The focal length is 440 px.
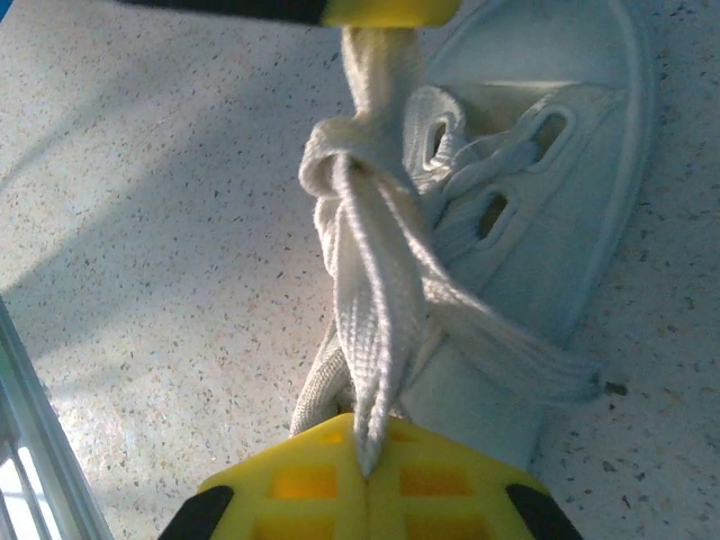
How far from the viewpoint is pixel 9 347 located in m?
0.34

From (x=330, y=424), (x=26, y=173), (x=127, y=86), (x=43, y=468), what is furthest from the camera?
(x=26, y=173)

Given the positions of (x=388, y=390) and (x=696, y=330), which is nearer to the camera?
(x=388, y=390)

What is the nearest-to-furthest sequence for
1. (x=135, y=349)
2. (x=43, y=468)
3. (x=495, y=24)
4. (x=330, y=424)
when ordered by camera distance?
(x=330, y=424), (x=495, y=24), (x=135, y=349), (x=43, y=468)

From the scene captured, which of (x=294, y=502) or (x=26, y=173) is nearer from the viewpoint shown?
(x=294, y=502)

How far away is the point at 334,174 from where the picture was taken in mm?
87

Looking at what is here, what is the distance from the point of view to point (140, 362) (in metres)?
0.27

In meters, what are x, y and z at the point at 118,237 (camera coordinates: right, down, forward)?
(-0.167, -0.025, 0.301)

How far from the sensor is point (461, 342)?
0.457ft

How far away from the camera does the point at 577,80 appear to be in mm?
136

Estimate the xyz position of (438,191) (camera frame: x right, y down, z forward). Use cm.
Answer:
(2.4, -2.6, 13.6)

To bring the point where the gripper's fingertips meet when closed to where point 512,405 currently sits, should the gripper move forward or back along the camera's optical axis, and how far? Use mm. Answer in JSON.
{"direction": "forward", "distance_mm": 57}

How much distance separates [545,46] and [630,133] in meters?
0.04

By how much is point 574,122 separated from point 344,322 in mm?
97

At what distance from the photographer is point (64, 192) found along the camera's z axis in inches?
13.38

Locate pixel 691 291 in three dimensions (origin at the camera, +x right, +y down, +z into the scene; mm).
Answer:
(118, 6, 156)

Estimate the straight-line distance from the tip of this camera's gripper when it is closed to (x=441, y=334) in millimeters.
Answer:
55

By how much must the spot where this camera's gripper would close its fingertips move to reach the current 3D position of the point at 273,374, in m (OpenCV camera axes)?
(-0.047, 0.017, 0.134)

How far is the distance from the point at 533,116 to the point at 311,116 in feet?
0.46

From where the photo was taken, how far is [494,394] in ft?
0.48

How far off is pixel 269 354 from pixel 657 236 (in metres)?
0.18

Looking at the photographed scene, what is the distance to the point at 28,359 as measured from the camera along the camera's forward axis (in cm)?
32.4

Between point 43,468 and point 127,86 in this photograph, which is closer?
point 43,468

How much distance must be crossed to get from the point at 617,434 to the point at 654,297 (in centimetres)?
5.2

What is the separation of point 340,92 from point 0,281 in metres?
0.33

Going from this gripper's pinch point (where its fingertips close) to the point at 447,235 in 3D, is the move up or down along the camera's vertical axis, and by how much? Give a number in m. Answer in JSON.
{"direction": "up", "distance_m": 0.047}

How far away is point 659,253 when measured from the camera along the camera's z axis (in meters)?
0.16
